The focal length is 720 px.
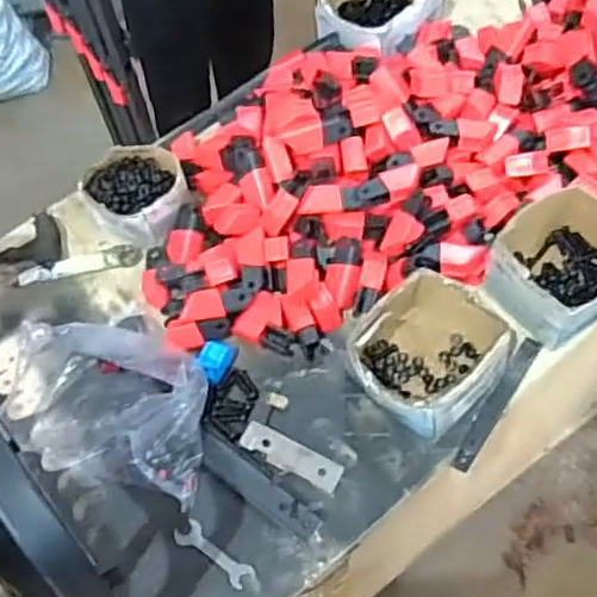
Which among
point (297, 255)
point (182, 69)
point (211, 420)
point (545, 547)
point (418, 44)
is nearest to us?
point (211, 420)

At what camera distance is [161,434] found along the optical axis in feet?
2.60

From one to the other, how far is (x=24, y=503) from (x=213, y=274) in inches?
16.56

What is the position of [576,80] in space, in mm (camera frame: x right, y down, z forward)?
(373, -289, 982)

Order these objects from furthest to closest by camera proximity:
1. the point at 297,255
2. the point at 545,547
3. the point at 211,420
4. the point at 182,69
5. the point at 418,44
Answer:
the point at 182,69
the point at 545,547
the point at 418,44
the point at 297,255
the point at 211,420

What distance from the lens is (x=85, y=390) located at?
2.834 feet

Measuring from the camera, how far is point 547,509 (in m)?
1.46

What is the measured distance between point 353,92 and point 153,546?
2.050 feet

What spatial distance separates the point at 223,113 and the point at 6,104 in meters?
1.60

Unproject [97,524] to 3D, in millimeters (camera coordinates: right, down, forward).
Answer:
(-221, 249, 777)

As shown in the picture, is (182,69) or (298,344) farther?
(182,69)

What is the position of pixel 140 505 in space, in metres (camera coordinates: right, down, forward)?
(-0.173, 0.227, 0.773)

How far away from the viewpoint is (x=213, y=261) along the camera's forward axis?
0.87 m

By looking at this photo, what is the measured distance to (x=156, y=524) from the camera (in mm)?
759

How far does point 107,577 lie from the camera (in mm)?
576

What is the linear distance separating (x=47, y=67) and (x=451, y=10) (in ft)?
5.18

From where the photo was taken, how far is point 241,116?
3.328 feet

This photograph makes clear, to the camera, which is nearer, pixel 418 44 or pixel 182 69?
pixel 418 44

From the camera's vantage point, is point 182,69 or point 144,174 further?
point 182,69

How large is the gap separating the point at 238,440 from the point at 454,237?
35.8cm

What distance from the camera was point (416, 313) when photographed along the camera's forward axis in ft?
2.84

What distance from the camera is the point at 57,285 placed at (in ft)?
3.11

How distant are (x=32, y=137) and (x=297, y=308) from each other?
5.940ft
